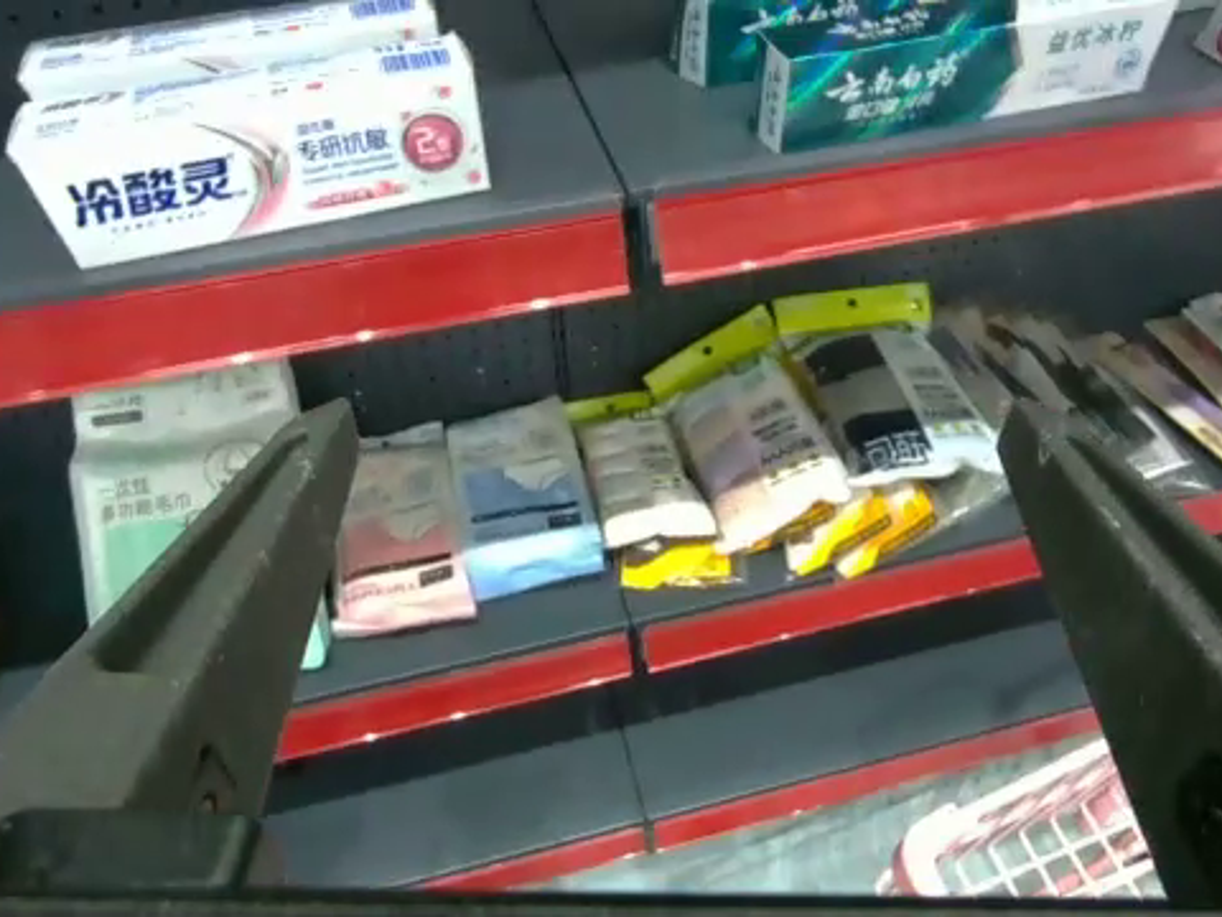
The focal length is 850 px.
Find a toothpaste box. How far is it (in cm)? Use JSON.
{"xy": [187, 164], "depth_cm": 34.9}
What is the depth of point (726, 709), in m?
1.09
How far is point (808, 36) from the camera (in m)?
0.40
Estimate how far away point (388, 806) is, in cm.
101.1
